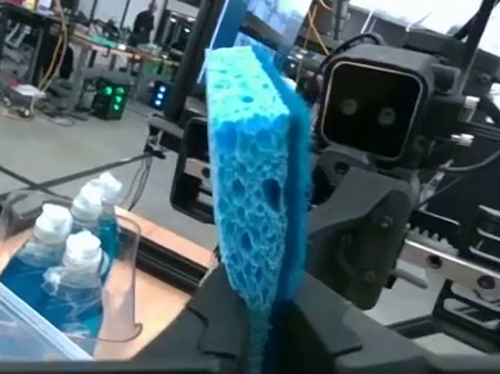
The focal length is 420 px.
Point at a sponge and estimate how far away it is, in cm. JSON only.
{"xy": [260, 112], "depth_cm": 6.8}
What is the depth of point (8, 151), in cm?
316.9
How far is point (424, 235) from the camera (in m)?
0.185
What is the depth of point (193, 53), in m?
1.016
